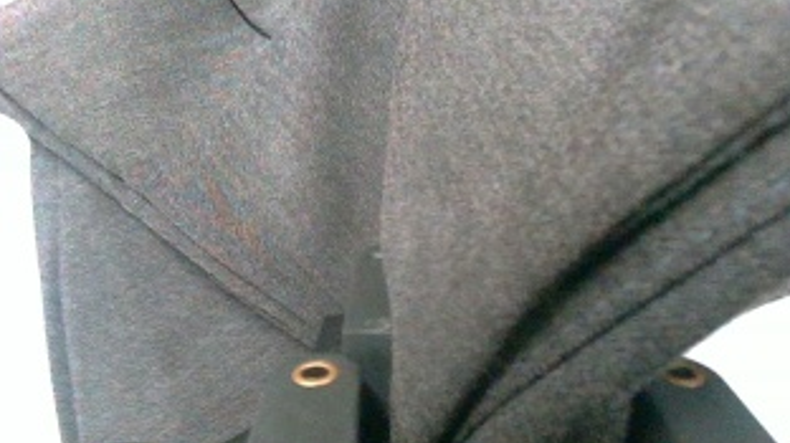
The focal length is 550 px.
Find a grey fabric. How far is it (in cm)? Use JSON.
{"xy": [115, 322], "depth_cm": 14.6}
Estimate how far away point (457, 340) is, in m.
0.07
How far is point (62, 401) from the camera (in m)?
0.14
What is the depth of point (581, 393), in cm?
5.8
